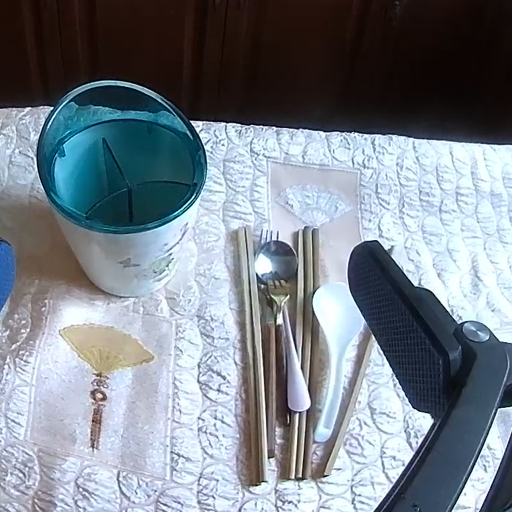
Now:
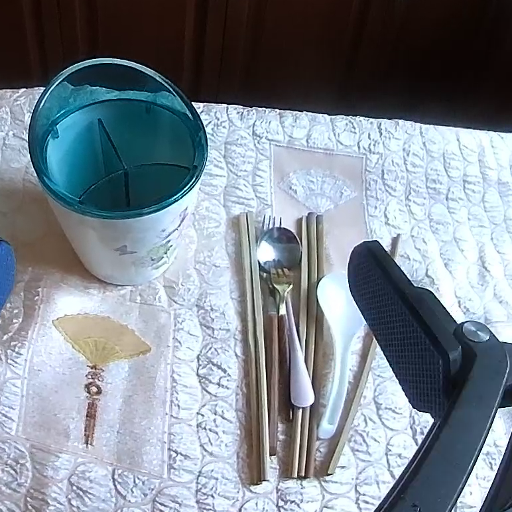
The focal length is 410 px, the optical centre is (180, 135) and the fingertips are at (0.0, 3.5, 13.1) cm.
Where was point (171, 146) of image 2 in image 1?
[172, 165]
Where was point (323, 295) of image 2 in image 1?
[318, 305]
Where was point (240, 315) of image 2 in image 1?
[239, 324]
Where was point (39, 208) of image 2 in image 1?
[45, 223]
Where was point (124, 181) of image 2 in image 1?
[127, 198]
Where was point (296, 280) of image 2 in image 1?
[293, 291]
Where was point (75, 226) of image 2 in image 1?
[81, 241]
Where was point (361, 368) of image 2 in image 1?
[356, 374]
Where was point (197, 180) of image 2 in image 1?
[197, 196]
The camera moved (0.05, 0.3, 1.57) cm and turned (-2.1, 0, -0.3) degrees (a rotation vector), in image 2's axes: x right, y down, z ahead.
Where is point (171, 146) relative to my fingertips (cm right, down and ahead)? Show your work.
In image 1: (172, 165)
Lens distortion: small
Without the rotation = (172, 165) rotated by (2.1, 0, 0.3) degrees = (172, 150)
Parallax in y = 150 - 146 = 4 px, too small to triangulate
Depth ~ 30.3 cm
Right of the camera = (x - centre x) * depth / focal length = (171 - 180) * 30.3 / 410 = -0.7 cm
Down from the camera = (y - centre y) * depth / focal length = (146 - 135) * 30.3 / 410 = 0.8 cm
Offset = (right, down, depth) - fingertips = (-0.7, 0.8, 30.3) - (0.0, 3.5, 13.1) = (-0.7, -2.7, 17.2) cm
Between the fingers? no
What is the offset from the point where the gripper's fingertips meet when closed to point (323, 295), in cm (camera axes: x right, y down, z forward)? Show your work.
In image 1: (318, 305)
Lens distortion: too large to triangulate
Depth ~ 30.1 cm
Right of the camera ~ 11.6 cm
Down from the camera ~ 13.1 cm
Offset = (right, down, depth) - fingertips = (11.6, 13.1, 30.1) - (0.0, 3.5, 13.1) = (11.6, 9.6, 17.0) cm
Between the fingers? no
